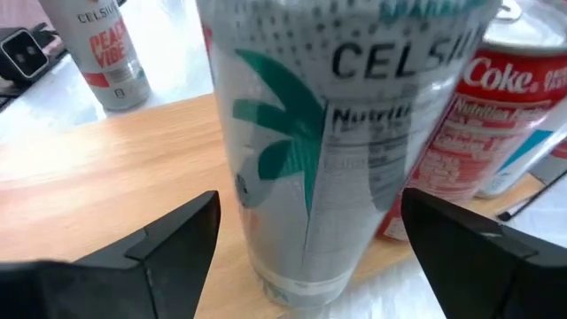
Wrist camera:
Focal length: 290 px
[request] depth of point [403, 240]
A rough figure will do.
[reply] approx. 17 centimeters
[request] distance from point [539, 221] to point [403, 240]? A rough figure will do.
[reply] approx. 15 centimeters
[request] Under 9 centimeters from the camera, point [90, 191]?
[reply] no
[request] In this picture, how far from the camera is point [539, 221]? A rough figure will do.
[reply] approx. 23 centimeters
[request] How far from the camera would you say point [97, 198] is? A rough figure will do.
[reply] approx. 19 centimeters
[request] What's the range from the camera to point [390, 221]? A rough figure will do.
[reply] approx. 15 centimeters
